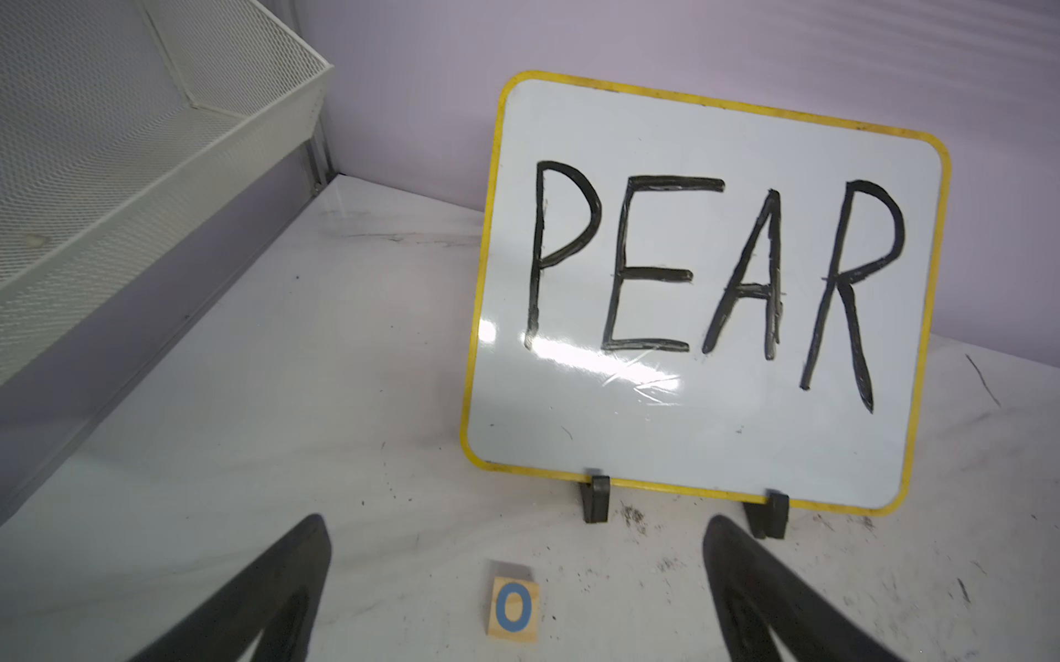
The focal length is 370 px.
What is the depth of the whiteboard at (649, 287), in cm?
28.7
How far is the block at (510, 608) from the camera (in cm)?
23.4
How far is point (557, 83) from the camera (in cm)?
27.5
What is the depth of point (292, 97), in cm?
23.2
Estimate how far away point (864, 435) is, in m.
0.288
